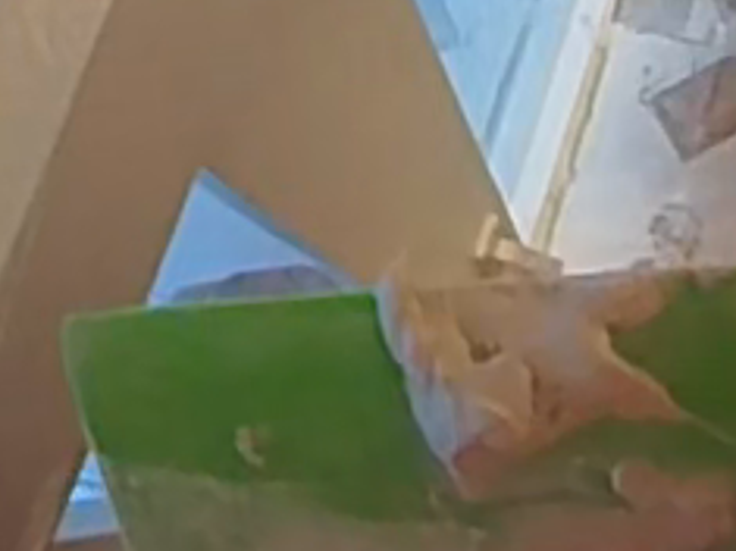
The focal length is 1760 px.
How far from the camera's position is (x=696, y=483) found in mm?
334

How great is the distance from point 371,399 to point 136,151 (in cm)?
25.8

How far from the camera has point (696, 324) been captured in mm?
317

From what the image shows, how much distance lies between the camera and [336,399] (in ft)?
1.027

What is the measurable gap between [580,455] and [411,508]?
33 millimetres

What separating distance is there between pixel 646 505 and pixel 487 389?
0.157 ft

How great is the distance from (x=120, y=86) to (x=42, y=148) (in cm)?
3.6

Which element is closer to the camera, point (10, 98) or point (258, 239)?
point (10, 98)

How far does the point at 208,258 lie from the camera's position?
81.3 centimetres

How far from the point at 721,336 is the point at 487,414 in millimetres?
47

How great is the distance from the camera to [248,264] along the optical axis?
838mm

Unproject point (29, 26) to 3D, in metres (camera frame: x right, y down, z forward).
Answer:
(-0.091, -0.067, 0.488)

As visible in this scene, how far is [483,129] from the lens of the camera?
2594mm

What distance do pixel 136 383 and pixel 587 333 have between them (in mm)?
79

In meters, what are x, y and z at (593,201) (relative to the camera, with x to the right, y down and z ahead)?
(0.334, -0.109, 2.604)

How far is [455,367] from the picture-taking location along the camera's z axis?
1.009ft

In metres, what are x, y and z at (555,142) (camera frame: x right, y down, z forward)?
(0.274, -0.194, 2.569)

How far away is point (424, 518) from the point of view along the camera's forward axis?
0.328 meters

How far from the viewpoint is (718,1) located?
2583mm
